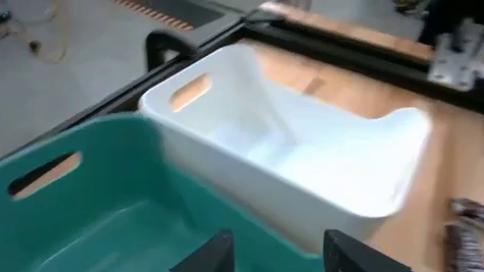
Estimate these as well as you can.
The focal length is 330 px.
Approach-axis distance from fingertips to the white basket near column 313, row 163, please. about 21.7 centimetres
Aligning with the teal basket near column 26, row 252. Lateral correction? Vertical correction? left by 15.8 centimetres; down by 5.9 centimetres
Give the along-axis distance from the fingertip plane to the teal basket near column 26, row 252. about 9.0 centimetres
Give the horizontal offset in the image from the fingertips to the white basket near column 313, row 163. right by 5.2 centimetres
